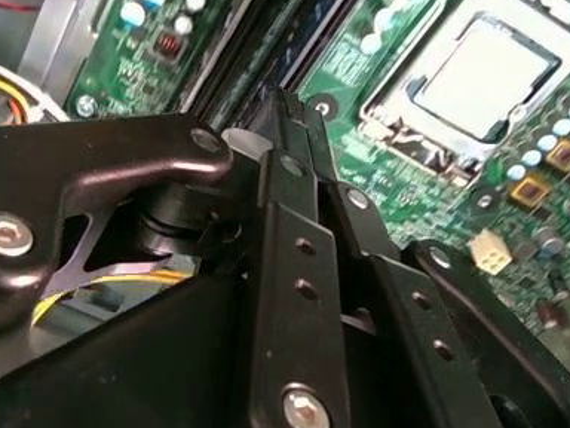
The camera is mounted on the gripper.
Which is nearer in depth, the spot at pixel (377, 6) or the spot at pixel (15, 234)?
spot at pixel (15, 234)
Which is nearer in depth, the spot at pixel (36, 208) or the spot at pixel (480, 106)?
spot at pixel (36, 208)
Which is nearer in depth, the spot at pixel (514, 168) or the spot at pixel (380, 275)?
spot at pixel (380, 275)
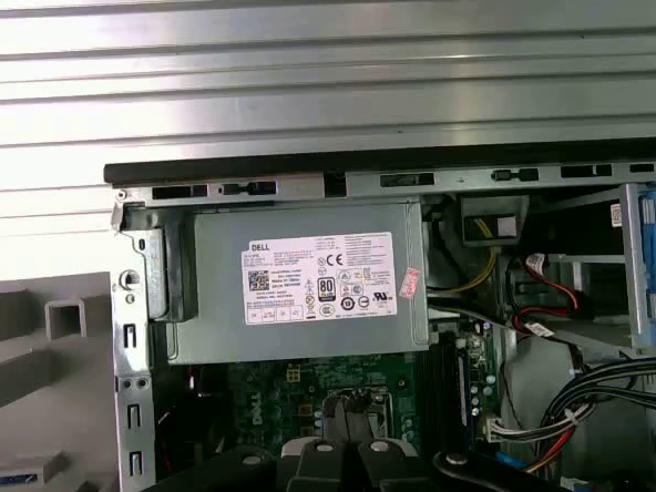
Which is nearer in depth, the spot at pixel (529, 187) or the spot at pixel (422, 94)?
spot at pixel (529, 187)
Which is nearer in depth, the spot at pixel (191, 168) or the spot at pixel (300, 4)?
spot at pixel (191, 168)
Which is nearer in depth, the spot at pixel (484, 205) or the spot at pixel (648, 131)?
spot at pixel (484, 205)
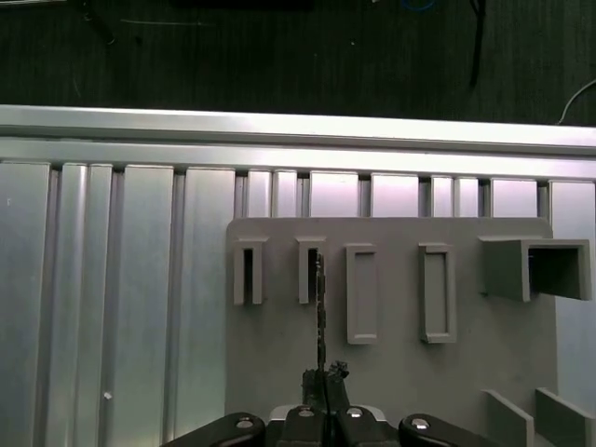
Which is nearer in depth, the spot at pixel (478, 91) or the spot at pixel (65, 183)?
spot at pixel (65, 183)
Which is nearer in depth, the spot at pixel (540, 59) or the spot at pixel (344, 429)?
spot at pixel (344, 429)
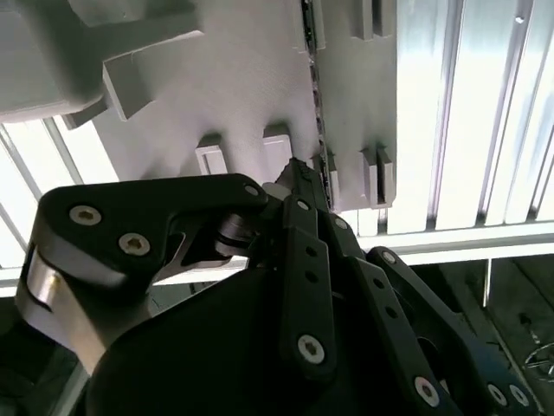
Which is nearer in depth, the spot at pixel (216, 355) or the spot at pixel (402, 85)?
spot at pixel (216, 355)
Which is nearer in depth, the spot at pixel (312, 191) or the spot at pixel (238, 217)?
spot at pixel (238, 217)
